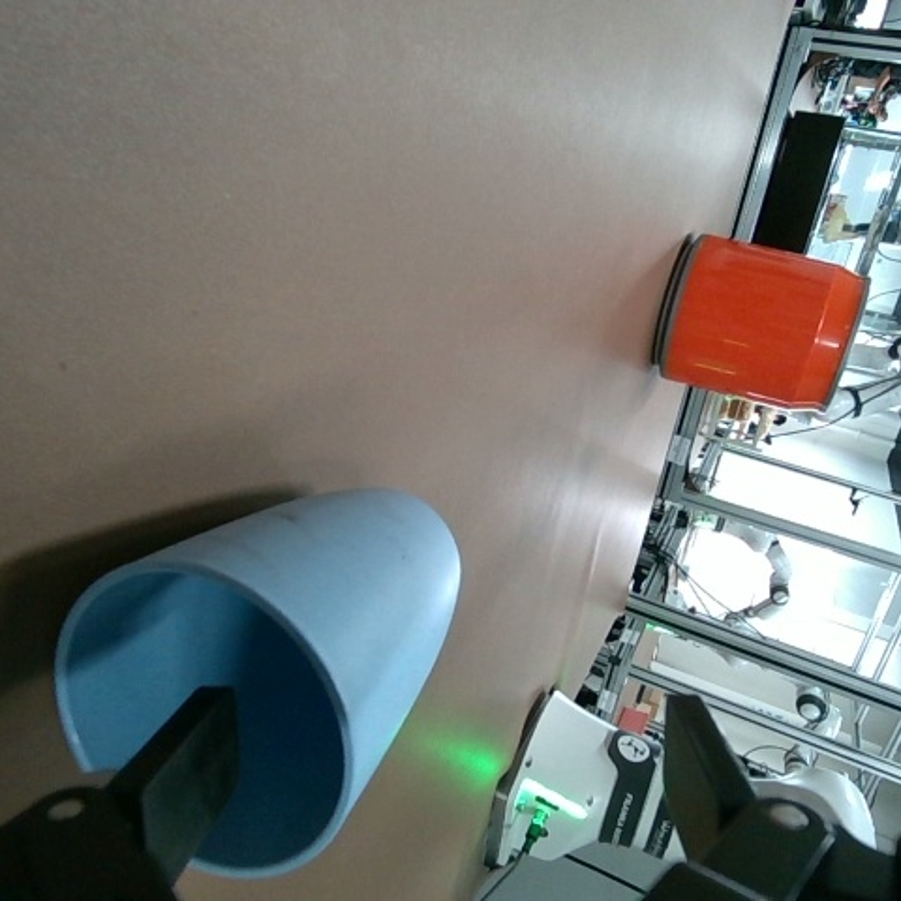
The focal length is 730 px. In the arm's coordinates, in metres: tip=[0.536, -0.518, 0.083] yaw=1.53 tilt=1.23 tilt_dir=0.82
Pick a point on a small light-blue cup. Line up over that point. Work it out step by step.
Small light-blue cup: at (310, 605)
Going straight down, the gripper lands at: (378, 701)
Error right in the picture: about 0.004 m
Error up in the picture: about 0.024 m
Picture right, in the arm's axes = (cos(yaw), sin(yaw)) = (cos(1.53), sin(1.53)) = (0.041, 0.999)
Picture up, in the arm's axes = (-sin(yaw), cos(yaw)) = (-0.999, 0.041)
Move = error right * picture right + error up * picture up = 0.004 * (0.041, 0.999) + 0.024 * (-0.999, 0.041) = (-0.024, 0.005) m
Target = tip + move = (0.536, -0.518) + (-0.024, 0.005) = (0.512, -0.513) m
Length of the move = sqrt((-0.024)^2 + 0.005^2) = 0.025 m
Already lined up (within 0.02 m)? 0.025 >= 0.02, so no
